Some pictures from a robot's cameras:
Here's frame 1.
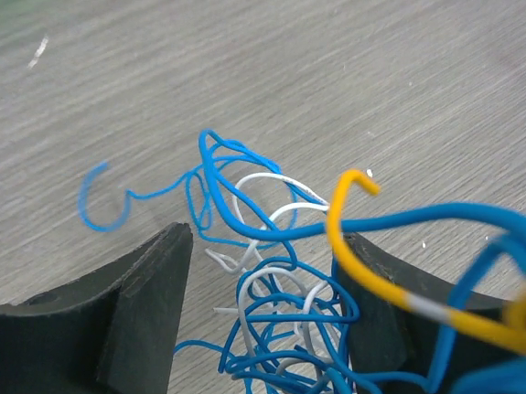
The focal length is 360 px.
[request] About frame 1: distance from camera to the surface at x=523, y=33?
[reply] 29.5 cm
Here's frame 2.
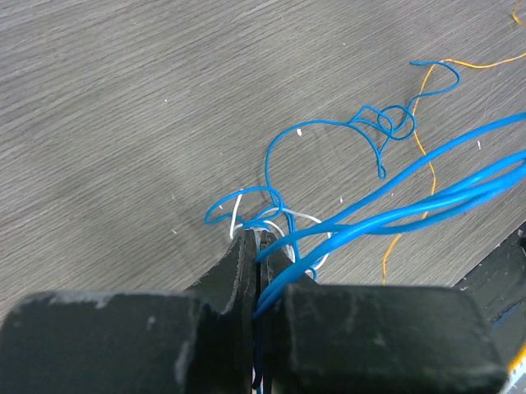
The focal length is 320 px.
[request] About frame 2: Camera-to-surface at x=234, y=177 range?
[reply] 22.2 cm
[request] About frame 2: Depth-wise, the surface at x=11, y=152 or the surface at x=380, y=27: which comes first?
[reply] The surface at x=11, y=152
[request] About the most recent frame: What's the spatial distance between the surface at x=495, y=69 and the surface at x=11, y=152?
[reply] 39.8 cm
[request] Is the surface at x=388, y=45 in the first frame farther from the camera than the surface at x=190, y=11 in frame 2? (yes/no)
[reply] Yes
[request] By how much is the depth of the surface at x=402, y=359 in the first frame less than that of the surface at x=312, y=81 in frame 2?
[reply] 16.7 cm
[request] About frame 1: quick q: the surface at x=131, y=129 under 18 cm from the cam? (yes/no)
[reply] No
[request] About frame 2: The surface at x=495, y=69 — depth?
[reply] 30.6 cm
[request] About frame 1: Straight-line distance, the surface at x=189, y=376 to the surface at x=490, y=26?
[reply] 35.1 cm
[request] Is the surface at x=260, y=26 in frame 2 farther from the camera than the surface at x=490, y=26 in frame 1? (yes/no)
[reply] No
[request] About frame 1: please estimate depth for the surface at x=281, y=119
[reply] 25.1 cm
